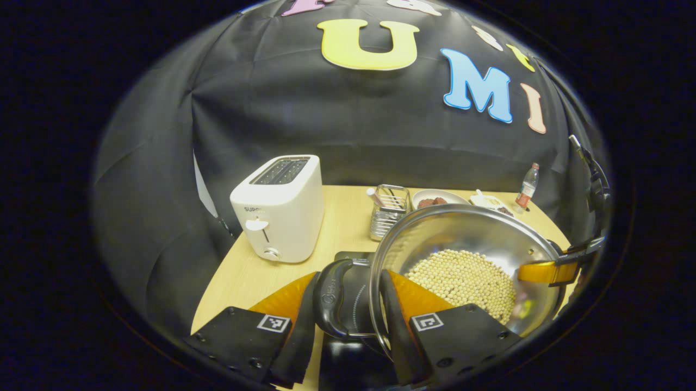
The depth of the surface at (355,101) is 46.6 centimeters.
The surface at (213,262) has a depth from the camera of 52.5 centimeters.
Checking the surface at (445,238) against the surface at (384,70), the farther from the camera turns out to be the surface at (384,70).
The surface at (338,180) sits 63.8 centimeters from the camera.
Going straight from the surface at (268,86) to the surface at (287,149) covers 27.4 centimeters.
